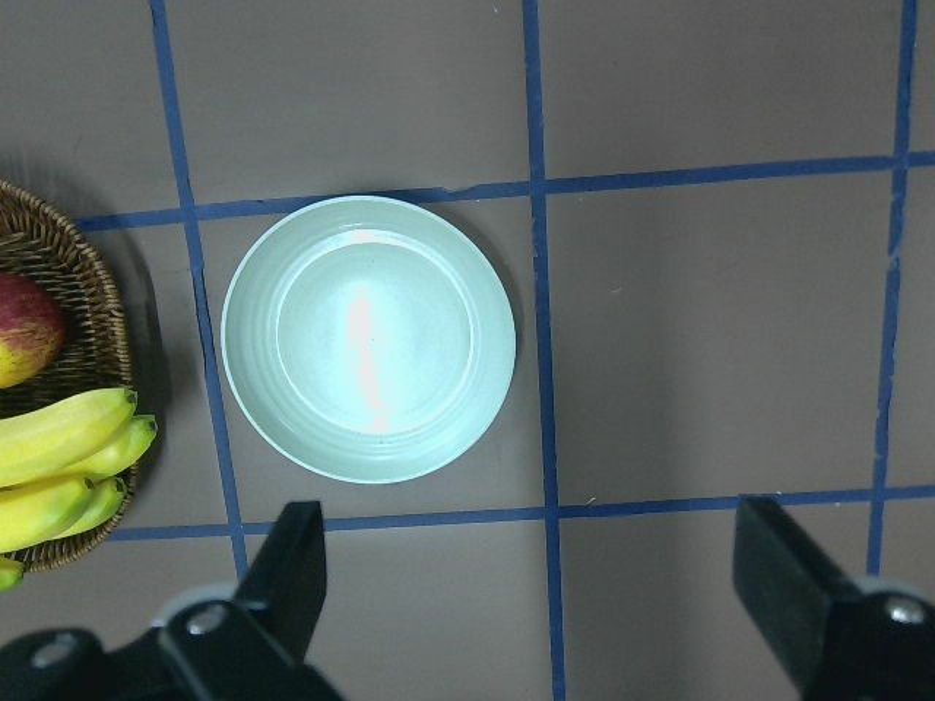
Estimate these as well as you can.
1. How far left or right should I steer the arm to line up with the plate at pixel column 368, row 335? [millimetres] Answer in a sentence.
Centering the tool tip on the plate at pixel column 368, row 335 calls for a sideways translation of 95 mm to the left.
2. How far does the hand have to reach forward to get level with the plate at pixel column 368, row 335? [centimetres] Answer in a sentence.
The approach-axis offset between the TCP and the plate at pixel column 368, row 335 is 31.5 cm.
